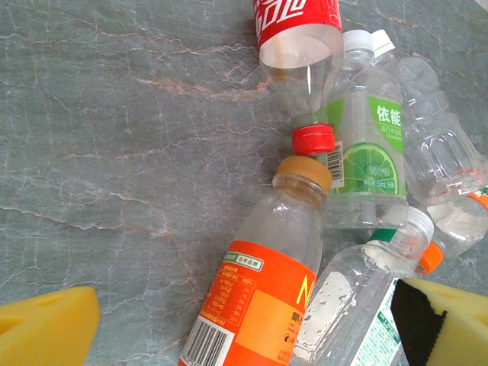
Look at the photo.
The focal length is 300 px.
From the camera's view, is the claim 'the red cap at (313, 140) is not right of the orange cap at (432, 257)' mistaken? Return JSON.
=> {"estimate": "no"}
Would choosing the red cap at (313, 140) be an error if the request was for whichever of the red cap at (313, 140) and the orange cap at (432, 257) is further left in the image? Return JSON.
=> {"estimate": "no"}
